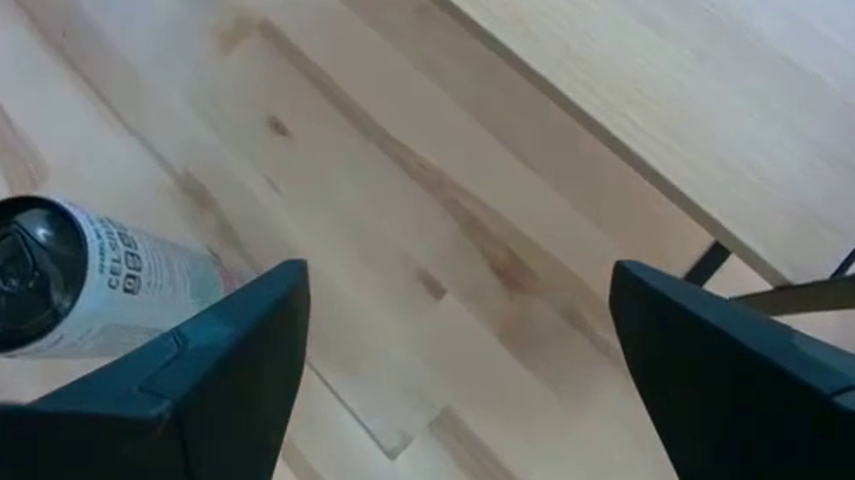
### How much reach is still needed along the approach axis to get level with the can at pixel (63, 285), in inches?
Along the tool axis, the can at pixel (63, 285) sits beyond the tool tip by 2.8 in.

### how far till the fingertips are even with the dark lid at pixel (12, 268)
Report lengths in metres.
The fingertips would draw even with the dark lid at pixel (12, 268) after a forward move of 0.074 m.

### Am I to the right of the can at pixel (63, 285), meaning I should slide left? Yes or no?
yes

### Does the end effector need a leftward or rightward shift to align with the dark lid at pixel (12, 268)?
To grasp the dark lid at pixel (12, 268), the jaws have to slide left.

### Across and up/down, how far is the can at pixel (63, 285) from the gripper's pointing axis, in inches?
The in-plane displacement from the gripper axis to the can at pixel (63, 285) amounts to 5.2 in left and 1.5 in down.

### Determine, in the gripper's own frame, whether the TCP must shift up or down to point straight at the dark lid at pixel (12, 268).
To aim directly at the dark lid at pixel (12, 268), the end effector must shift, in its own frame, down.

